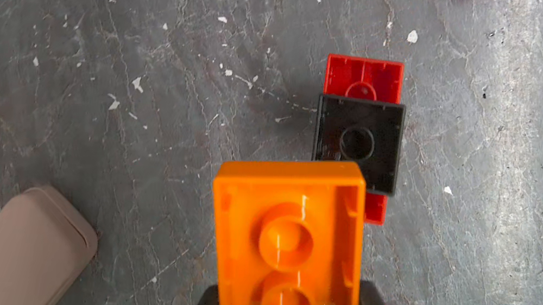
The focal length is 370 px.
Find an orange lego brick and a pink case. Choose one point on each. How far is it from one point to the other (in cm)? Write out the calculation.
Orange lego brick: at (288, 208), depth ≈ 7.7 cm
Pink case: at (35, 247), depth ≈ 25.6 cm
Offset in the image plane ≈ 19.3 cm
Depth offset = 25.6 − 7.7 = 17.9 cm
Total distance = √(offset in the image plane² + depth offset²) = √(19.3² + 17.9²) = 26.3 cm
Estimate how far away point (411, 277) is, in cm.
24.3
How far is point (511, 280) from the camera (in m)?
0.234
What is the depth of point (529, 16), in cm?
23.1
